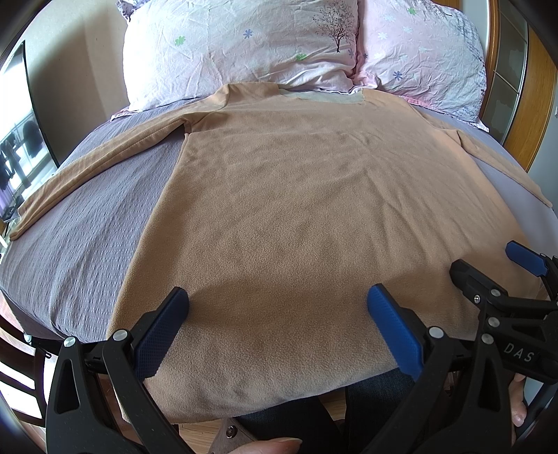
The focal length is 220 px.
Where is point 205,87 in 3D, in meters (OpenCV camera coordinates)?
(-0.145, -0.280, 0.343)

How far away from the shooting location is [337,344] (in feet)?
0.320

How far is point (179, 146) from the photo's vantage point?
23.3cm

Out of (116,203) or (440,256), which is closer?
(440,256)

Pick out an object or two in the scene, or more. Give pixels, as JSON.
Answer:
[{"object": "grey-purple sheet", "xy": [87, 217]}]

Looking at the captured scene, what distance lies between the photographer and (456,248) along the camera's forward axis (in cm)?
12.9

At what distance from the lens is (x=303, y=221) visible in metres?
0.150

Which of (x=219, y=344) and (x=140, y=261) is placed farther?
(x=140, y=261)

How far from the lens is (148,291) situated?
0.370 ft

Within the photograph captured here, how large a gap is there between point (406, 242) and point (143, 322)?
0.544 ft

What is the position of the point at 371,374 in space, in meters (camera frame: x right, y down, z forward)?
(0.050, 0.078, 0.088)

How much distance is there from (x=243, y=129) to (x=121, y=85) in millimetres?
584

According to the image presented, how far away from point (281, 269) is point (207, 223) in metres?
0.064

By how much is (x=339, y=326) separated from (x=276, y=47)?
449 millimetres

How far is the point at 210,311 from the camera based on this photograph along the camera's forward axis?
0.360 feet

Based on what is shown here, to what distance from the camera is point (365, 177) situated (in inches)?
7.22

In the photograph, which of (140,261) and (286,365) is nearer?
(286,365)

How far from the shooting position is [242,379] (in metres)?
0.087
